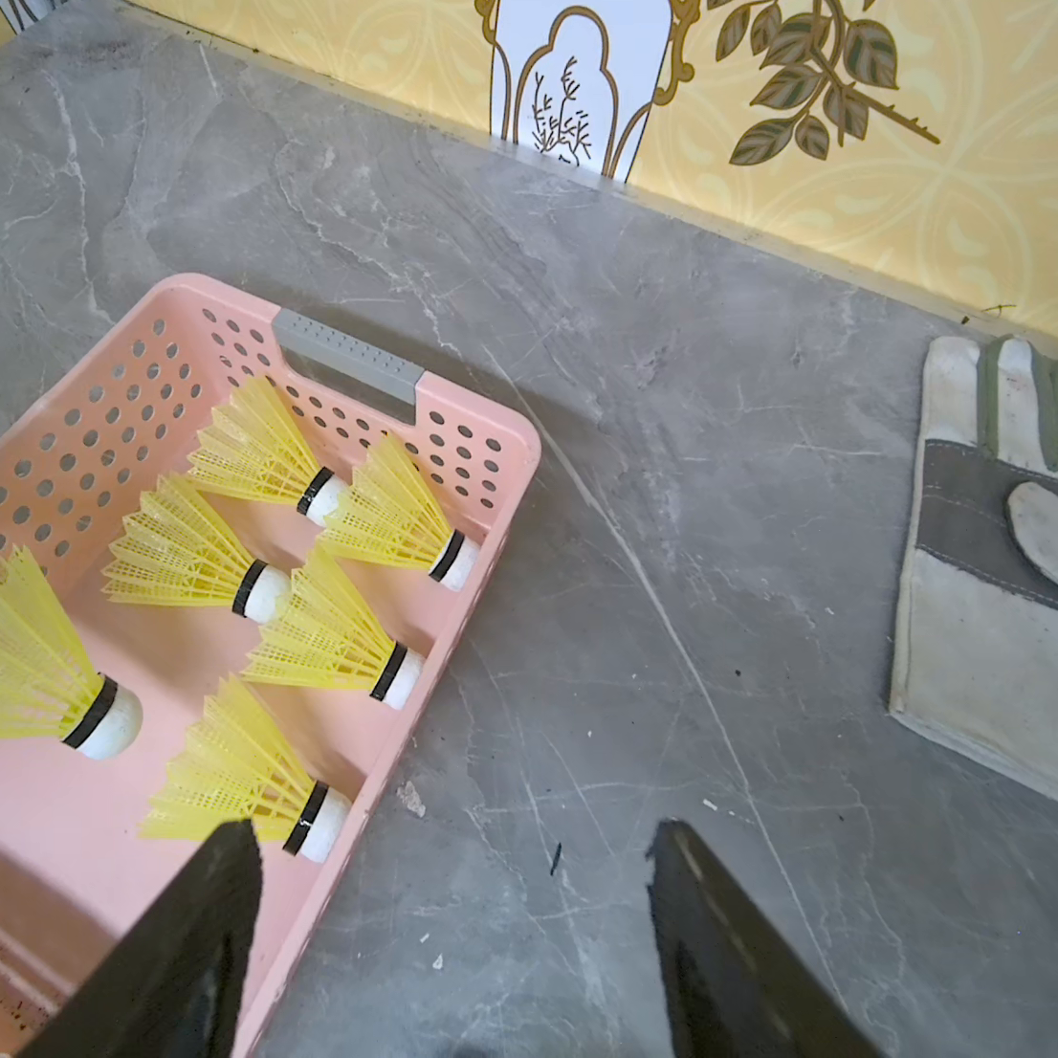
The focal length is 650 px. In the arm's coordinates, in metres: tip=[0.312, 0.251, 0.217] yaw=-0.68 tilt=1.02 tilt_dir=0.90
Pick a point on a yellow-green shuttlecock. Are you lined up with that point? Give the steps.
Yellow-green shuttlecock: pixel (33, 689)
Where the gripper would land if lowered straight down: (448, 898)
Gap right in the picture ≈ -0.133 m
Gap up in the picture ≈ 0.049 m
Picture right, in the arm's axes = (cos(yaw), sin(yaw)) = (cos(-0.68), sin(-0.68)) = (0.778, -0.629)
Picture up, in the arm's axes = (-sin(yaw), cos(yaw)) = (0.629, 0.778)
Move = gap right · picture right + gap up · picture up = -0.133 · (0.778, -0.629) + 0.049 · (0.629, 0.778) = (-0.073, 0.122) m
Target = tip + move = (0.312, 0.251) + (-0.073, 0.122) = (0.239, 0.373) m
Length of the move = √((-0.073)² + 0.122²) = 0.142 m
Lined up (within 0.02 m)? 0.142 ≥ 0.02, so no
